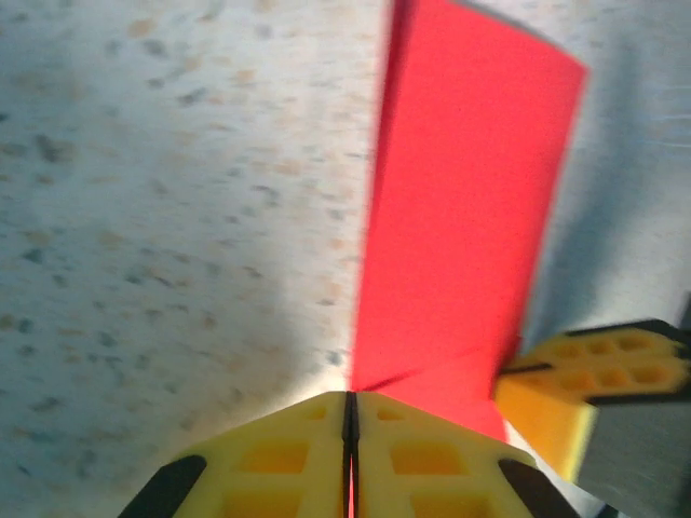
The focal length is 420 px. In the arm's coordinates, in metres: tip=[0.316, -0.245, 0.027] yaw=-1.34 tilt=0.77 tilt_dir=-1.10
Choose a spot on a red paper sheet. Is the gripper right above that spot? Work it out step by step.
Red paper sheet: at (481, 96)
Where the gripper would land: (313, 386)
Offset right in the image ≈ 0.059 m
Offset up in the image ≈ 0.068 m
Image right, in the arm's axes = (cos(yaw), sin(yaw)) = (cos(-1.34), sin(-1.34)) = (0.229, -0.973)
Image up, in the arm's axes = (-sin(yaw), cos(yaw)) = (0.973, 0.229)
Move = offset right × image right + offset up × image up = 0.059 × (0.229, -0.973) + 0.068 × (0.973, 0.229) = (0.080, -0.042) m
New position = tip + move = (0.316, -0.245) + (0.080, -0.042) = (0.396, -0.287) m
Length of the move = √(0.080² + (-0.042)²) = 0.090 m
Lined up (within 0.02 m)? 0.090 ≥ 0.02, so no
